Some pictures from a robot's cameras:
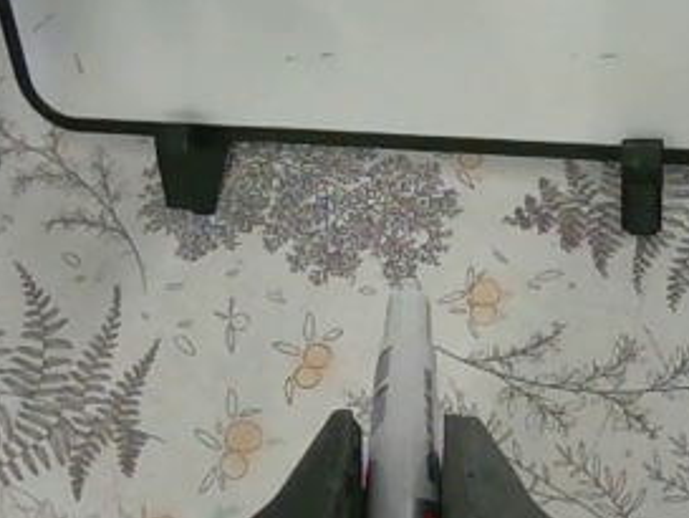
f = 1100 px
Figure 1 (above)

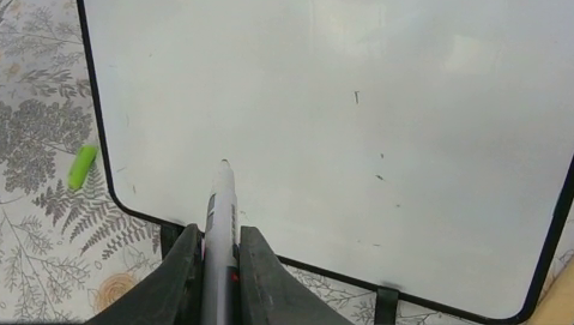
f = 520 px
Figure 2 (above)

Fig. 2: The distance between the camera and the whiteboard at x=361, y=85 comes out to 278 millimetres.
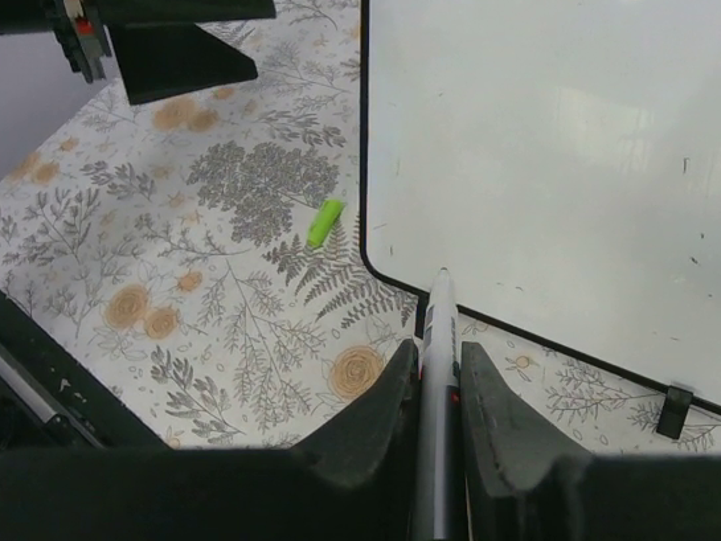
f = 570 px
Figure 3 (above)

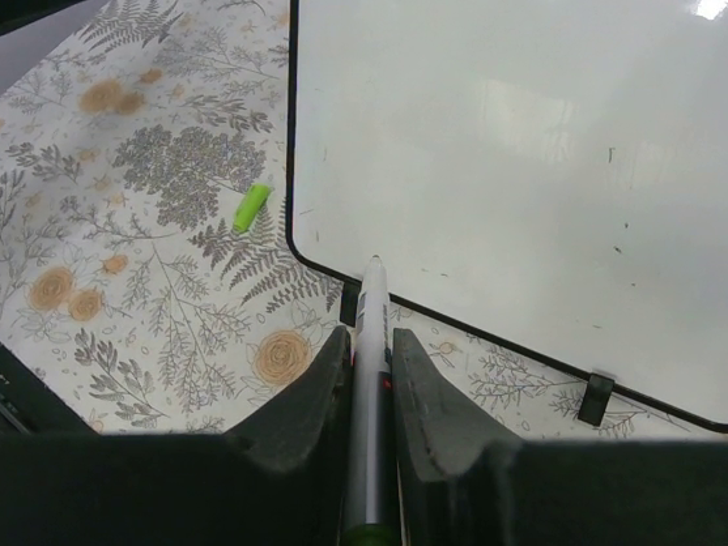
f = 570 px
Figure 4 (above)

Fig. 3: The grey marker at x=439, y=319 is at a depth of 165 millimetres.
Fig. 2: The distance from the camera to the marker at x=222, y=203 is 167 millimetres.
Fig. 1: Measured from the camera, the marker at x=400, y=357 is 169 millimetres away.
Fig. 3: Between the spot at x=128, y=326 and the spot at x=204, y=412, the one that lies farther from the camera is the spot at x=128, y=326.
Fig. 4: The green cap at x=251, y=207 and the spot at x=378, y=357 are 341 millimetres apart.
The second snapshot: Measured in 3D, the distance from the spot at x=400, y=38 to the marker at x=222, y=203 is 140 millimetres.
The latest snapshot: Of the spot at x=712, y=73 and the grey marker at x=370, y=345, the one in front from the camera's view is the grey marker at x=370, y=345.
